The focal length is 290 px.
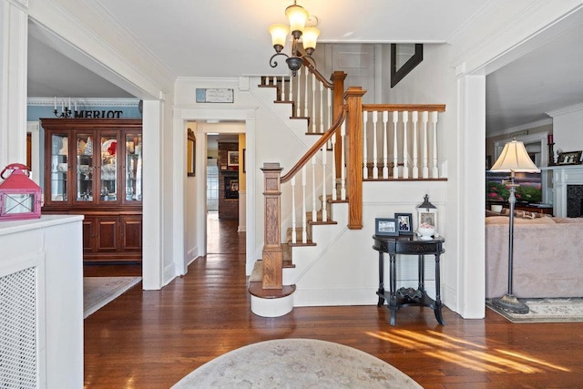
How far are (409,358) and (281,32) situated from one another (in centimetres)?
249

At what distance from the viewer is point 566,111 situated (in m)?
5.52

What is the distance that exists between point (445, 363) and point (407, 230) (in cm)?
118

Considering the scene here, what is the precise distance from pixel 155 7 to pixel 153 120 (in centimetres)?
143

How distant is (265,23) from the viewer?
2.50 metres

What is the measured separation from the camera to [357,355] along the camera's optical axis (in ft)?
3.42

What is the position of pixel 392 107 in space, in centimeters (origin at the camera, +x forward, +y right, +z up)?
(295, 102, 89)

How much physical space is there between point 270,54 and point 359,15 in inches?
42.8

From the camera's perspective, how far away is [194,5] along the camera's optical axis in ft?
7.30

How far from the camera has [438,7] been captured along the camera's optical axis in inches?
90.4

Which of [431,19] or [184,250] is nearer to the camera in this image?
[431,19]

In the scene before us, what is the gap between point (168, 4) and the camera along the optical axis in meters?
2.22

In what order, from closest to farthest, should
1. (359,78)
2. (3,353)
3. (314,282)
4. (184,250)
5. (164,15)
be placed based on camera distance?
(3,353) → (164,15) → (314,282) → (184,250) → (359,78)

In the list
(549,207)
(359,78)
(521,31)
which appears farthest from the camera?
(549,207)

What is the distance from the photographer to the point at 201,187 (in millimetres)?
4918

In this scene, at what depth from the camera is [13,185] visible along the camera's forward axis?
1.31m

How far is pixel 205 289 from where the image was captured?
11.2 feet

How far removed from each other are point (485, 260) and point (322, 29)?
2736 millimetres

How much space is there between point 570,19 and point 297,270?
2707 millimetres

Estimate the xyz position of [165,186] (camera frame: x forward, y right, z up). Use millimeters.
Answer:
(3615, -1569, 102)

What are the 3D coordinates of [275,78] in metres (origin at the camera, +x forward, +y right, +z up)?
(3.95, -0.22, 1.57)

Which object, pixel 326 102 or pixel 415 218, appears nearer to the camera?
pixel 415 218
